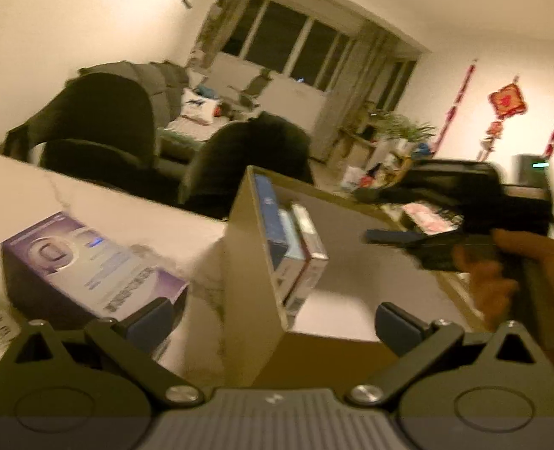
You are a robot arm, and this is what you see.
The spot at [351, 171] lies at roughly 12.3 feet from the camera.
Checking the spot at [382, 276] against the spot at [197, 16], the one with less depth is the spot at [382, 276].
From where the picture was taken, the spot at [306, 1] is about 11.9 feet away.
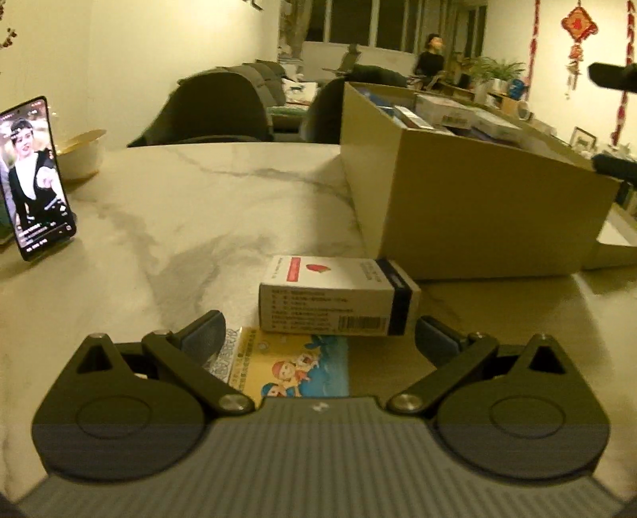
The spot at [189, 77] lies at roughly 4.0 feet from the camera.
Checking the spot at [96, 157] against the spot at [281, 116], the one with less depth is the spot at [96, 157].
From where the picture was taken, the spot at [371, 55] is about 13.1 feet away.
